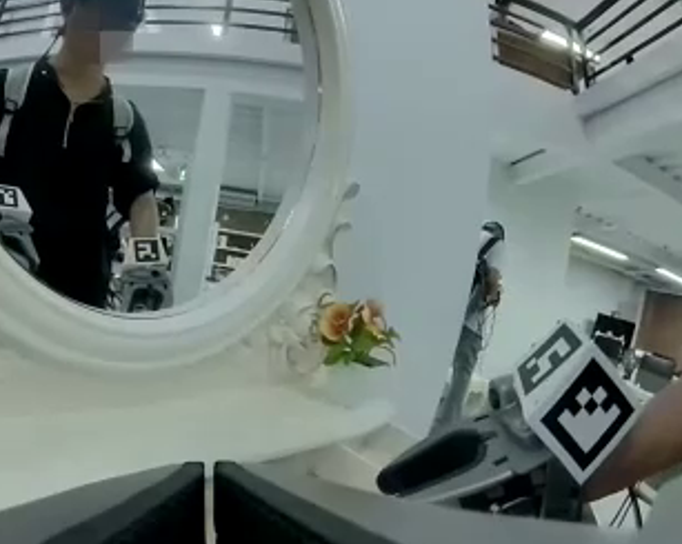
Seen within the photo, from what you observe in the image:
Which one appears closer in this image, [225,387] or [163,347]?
[163,347]

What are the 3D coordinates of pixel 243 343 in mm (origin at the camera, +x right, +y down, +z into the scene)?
(-119, 90, 406)

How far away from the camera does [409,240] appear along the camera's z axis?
68.2 centimetres

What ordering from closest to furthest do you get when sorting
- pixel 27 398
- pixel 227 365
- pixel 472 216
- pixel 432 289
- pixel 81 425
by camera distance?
1. pixel 27 398
2. pixel 81 425
3. pixel 227 365
4. pixel 432 289
5. pixel 472 216

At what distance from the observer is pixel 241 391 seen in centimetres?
41.3

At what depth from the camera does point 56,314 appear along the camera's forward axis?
0.671 feet

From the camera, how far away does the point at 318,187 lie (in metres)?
0.486

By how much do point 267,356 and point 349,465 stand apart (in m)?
0.177

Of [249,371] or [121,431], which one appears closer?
[121,431]

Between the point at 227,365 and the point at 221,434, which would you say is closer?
the point at 221,434

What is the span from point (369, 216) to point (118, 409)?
47.4 cm

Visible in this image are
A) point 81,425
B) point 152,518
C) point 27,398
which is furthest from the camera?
point 81,425

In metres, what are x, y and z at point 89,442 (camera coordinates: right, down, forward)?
(-0.203, 0.150, 0.207)

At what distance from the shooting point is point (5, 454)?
5.67 inches

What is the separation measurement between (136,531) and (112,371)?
0.868ft

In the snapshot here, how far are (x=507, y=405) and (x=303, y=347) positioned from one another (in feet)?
0.931

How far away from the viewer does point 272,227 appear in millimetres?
469

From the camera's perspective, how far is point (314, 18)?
1.495 feet

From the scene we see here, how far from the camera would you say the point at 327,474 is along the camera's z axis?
0.397 m

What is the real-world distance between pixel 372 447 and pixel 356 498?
448mm

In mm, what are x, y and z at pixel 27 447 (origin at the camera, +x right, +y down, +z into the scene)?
(-235, 142, 163)

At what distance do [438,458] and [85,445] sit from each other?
1.013 feet

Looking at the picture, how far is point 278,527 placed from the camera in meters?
0.069
